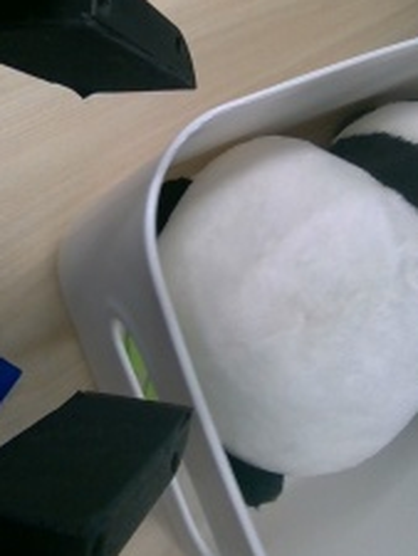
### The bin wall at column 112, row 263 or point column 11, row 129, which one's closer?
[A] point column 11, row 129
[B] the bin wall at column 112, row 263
B

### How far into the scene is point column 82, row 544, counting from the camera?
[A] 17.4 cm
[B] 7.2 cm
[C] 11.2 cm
B

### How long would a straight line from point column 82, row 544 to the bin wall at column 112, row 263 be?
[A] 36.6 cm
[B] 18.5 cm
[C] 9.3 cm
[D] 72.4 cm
C

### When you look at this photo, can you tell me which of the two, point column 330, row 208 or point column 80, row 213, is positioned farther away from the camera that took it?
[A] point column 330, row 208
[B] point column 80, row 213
B

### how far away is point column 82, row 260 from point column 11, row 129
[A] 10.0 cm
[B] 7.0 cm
A

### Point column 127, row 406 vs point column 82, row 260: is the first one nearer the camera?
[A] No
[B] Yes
B

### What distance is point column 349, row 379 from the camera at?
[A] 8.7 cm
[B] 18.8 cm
B

